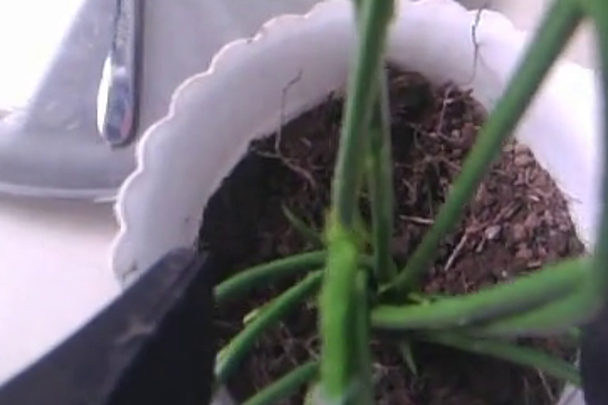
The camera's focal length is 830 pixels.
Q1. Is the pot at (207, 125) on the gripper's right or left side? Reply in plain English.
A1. Should be left.

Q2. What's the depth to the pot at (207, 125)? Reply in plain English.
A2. The pot at (207, 125) sits about 178 mm away.

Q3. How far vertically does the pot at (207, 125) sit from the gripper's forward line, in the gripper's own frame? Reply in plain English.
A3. Shift 2 mm up to line up.

